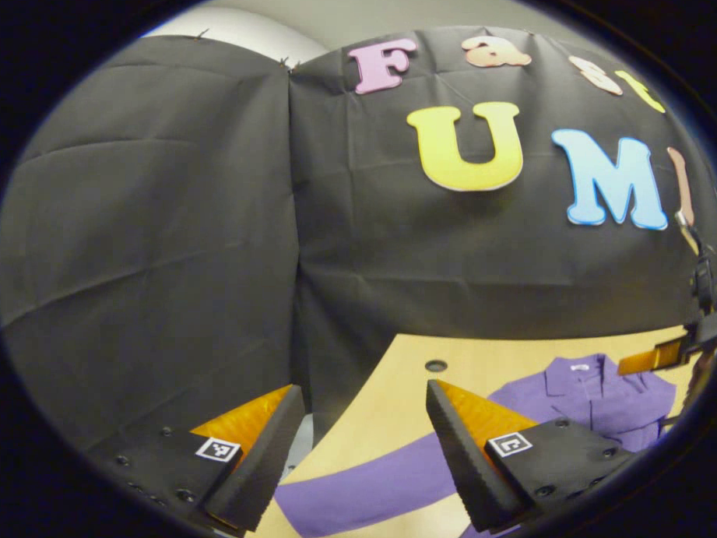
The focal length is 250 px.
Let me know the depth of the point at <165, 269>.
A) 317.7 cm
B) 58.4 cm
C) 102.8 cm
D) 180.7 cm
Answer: B
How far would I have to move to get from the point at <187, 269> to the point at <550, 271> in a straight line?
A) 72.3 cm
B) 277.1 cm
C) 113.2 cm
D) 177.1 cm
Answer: C
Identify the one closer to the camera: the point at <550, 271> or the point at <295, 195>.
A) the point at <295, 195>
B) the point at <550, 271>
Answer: B
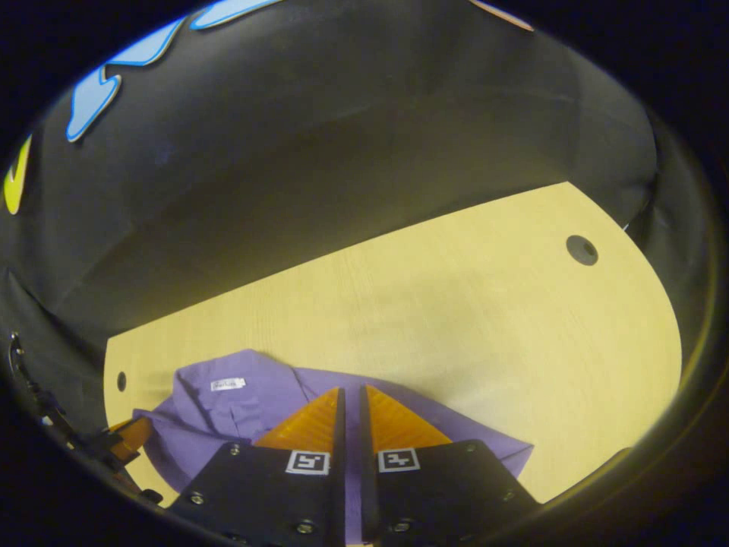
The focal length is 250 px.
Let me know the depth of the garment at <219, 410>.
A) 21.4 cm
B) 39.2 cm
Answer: A
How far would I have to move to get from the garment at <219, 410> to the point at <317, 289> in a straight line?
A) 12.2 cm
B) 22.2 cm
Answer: B
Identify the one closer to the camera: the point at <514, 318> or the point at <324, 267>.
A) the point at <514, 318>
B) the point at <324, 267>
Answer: A
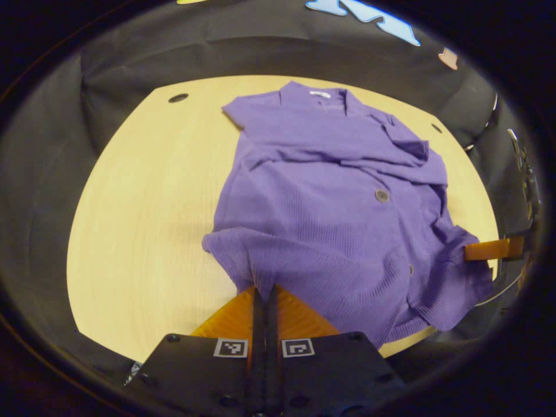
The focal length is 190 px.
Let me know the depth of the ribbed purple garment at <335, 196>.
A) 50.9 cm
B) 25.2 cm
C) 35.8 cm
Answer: B
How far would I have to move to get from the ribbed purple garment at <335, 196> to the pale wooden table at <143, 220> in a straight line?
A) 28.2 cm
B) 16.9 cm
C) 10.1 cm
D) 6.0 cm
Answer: A
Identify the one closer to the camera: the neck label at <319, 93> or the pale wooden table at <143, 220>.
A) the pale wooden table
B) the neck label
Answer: A
